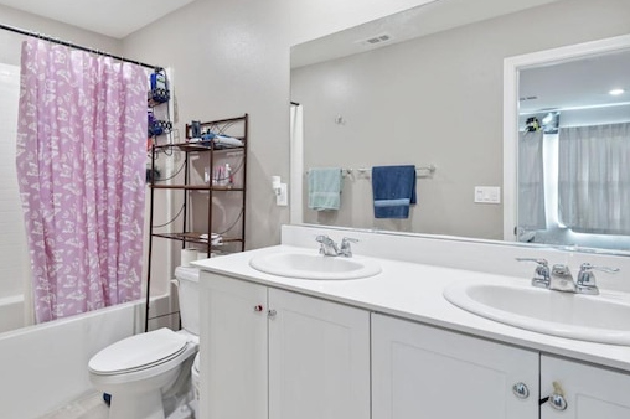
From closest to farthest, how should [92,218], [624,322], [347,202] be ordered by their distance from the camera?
[624,322] < [347,202] < [92,218]

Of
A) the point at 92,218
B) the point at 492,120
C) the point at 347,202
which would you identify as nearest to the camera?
the point at 492,120

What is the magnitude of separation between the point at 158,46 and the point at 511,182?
254 cm

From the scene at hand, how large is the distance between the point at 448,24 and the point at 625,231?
962 millimetres

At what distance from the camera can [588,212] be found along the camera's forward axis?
1298mm

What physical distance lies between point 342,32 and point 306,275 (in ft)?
3.84

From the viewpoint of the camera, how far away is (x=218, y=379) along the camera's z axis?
1479 mm

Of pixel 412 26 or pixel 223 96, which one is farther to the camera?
pixel 223 96

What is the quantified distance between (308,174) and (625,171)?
1.23 m

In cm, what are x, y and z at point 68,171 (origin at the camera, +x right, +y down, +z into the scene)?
(-144, -22, 204)

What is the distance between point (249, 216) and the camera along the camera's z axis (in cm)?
218

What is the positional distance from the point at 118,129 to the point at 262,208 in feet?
3.61

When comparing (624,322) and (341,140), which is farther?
(341,140)

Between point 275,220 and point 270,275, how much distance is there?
737 millimetres

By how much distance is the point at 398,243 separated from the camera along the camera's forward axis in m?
1.65

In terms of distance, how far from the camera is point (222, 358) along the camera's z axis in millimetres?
1463

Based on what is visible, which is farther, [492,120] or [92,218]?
[92,218]

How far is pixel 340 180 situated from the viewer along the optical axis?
72.2 inches

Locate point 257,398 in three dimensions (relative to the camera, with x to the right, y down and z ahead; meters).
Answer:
(-0.21, 0.68, 1.36)

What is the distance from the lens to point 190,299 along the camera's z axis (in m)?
2.07

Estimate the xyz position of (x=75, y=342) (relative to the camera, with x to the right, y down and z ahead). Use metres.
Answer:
(-1.38, 0.76, 2.06)

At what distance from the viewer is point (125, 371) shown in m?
1.60

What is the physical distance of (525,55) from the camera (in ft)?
4.49
